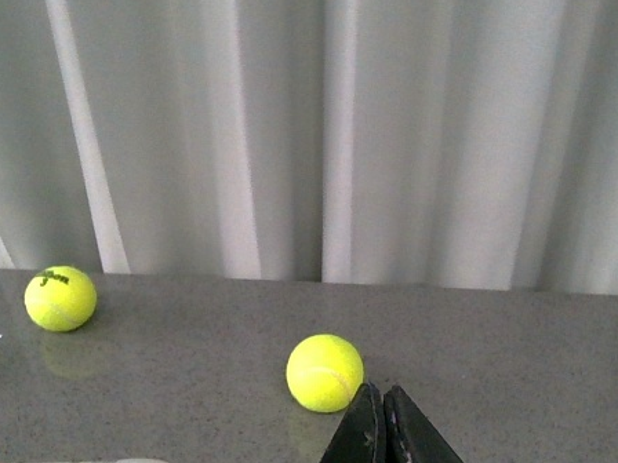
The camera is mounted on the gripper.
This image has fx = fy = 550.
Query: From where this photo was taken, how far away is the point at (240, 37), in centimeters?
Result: 54.9 cm.
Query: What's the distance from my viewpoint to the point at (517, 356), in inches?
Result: 21.6 in.
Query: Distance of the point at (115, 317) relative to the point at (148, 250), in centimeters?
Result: 11.0 cm.
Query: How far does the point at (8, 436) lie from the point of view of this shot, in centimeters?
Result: 45.6 cm.
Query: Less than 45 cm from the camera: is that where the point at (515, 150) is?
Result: No.
